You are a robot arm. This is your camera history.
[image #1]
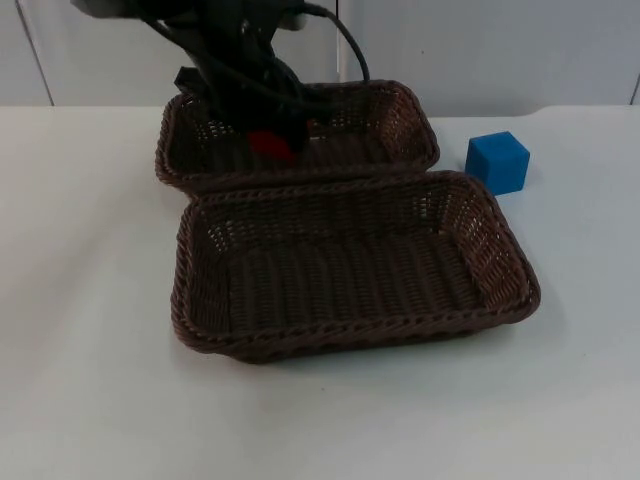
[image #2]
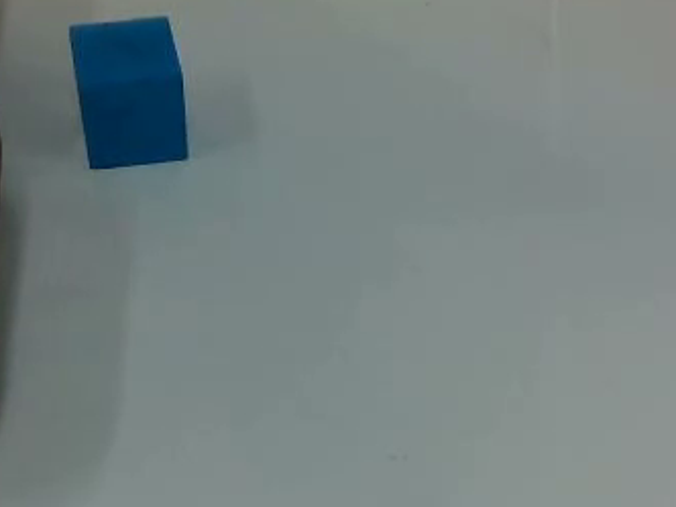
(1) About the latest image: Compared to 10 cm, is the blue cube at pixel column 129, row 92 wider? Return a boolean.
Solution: false
